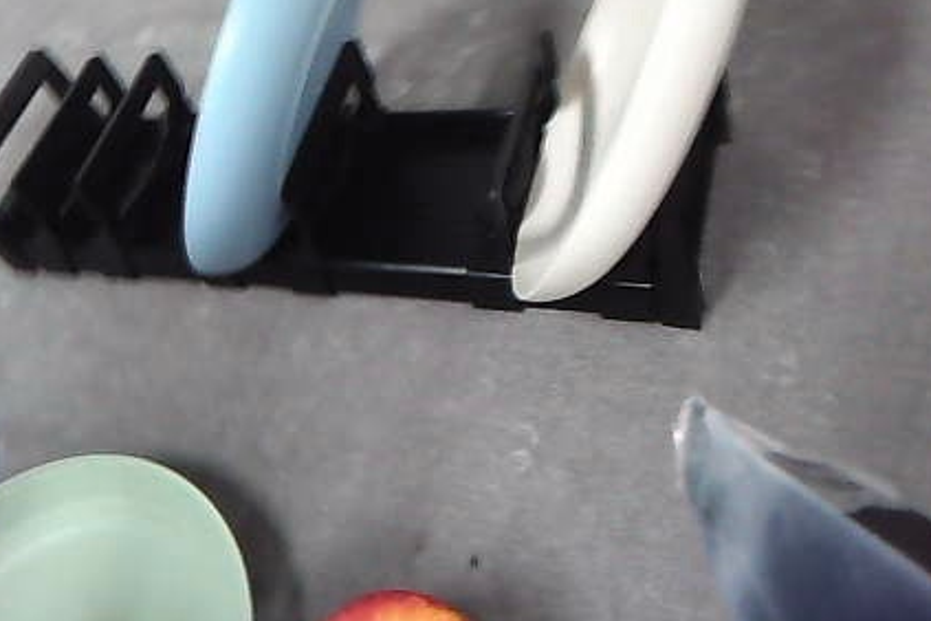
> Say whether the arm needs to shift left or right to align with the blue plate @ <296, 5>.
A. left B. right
A
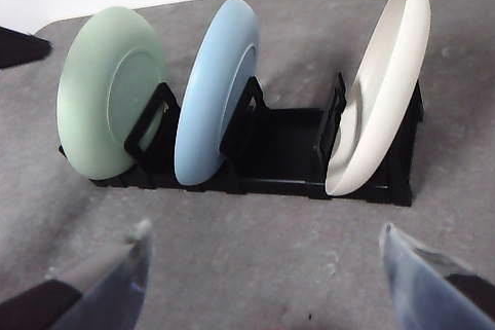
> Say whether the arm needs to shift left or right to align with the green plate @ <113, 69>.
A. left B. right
A
